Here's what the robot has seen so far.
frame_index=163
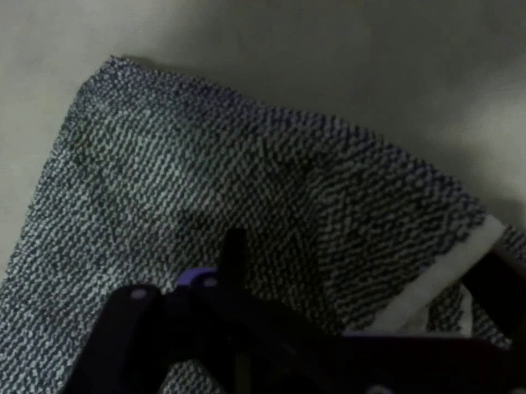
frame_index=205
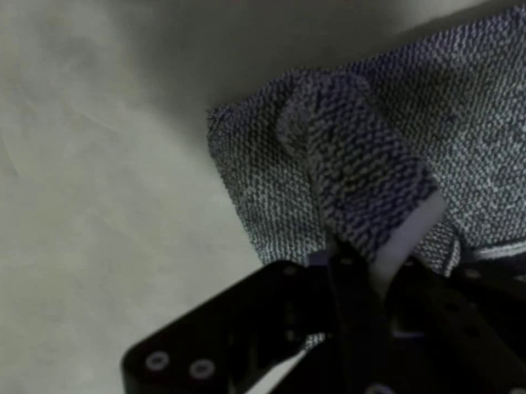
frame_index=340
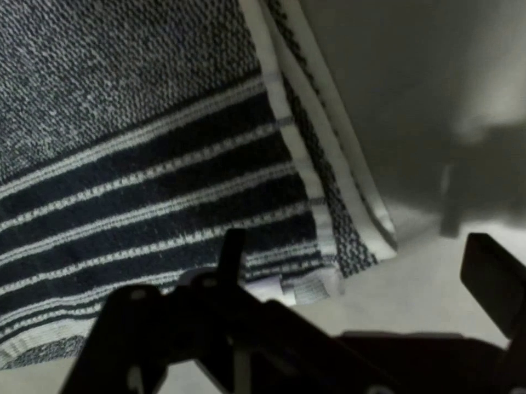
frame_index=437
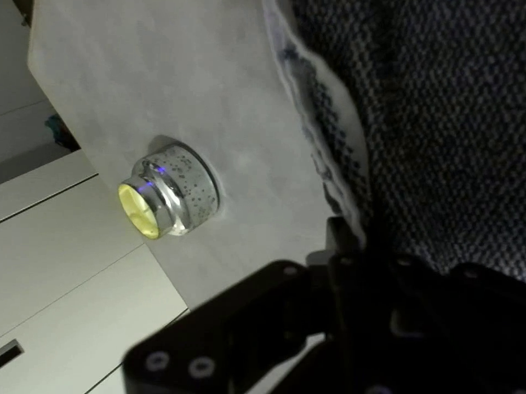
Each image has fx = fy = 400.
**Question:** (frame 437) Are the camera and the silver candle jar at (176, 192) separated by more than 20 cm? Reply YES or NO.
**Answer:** YES

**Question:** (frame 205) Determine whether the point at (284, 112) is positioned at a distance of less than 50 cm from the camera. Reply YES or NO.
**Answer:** YES

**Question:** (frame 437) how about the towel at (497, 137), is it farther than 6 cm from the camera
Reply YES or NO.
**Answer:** YES

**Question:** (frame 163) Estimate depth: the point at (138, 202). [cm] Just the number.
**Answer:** 17.3

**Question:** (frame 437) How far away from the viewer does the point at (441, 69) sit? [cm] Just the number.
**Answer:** 15.0

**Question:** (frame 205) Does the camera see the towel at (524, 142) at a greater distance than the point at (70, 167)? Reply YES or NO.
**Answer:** NO

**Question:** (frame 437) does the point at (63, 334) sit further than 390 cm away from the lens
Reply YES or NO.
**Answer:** NO

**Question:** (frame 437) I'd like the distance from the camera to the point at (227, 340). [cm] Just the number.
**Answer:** 9.2

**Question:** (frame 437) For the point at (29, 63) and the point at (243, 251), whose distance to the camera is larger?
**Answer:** point at (29, 63)

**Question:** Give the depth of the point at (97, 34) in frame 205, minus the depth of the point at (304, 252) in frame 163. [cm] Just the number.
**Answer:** 8.7

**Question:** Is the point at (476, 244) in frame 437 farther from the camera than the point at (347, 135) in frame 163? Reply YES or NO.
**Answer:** YES

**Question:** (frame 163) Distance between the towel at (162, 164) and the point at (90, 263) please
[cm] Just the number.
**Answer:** 5.3

